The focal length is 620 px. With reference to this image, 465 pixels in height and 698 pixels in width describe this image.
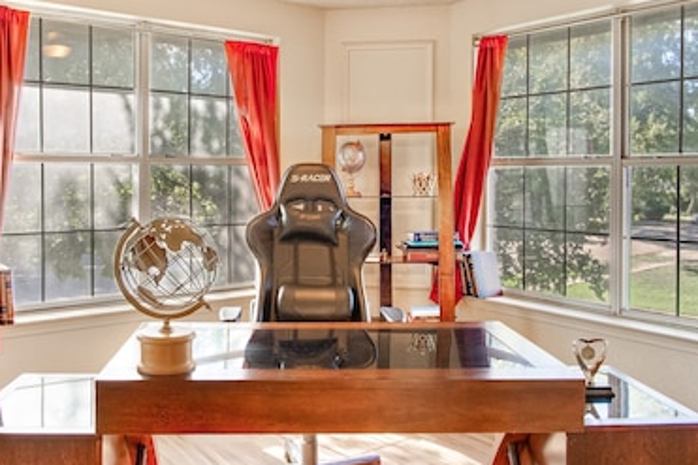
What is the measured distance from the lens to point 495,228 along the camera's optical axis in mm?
4273

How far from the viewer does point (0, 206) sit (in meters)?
3.11

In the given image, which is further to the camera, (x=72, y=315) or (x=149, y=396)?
(x=72, y=315)

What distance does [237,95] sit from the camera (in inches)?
157

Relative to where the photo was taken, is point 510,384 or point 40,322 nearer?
point 510,384

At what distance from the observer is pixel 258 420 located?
1.70m

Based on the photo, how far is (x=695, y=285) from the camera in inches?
136

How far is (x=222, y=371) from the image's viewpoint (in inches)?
68.9

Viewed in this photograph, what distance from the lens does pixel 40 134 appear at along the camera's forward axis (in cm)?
338

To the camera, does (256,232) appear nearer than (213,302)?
Yes

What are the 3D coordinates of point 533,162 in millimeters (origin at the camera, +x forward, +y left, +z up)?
(4033, -1144, 446)

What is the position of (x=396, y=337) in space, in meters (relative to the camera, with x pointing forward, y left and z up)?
(2.22, -0.16, -0.36)

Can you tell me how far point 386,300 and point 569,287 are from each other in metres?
1.11

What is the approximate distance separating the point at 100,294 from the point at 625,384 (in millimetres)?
2833

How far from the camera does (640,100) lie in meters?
3.57

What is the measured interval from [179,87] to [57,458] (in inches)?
106

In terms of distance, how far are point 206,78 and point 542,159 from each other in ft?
7.23

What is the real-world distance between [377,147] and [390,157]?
178 mm

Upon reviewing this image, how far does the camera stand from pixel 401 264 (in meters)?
4.38

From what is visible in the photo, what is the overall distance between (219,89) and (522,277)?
7.63 ft

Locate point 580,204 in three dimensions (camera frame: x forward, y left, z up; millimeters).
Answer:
(3855, -1359, 177)

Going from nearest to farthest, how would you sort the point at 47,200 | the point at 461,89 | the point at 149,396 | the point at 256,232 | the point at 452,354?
the point at 149,396 → the point at 452,354 → the point at 256,232 → the point at 47,200 → the point at 461,89

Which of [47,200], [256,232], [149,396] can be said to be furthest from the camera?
[47,200]
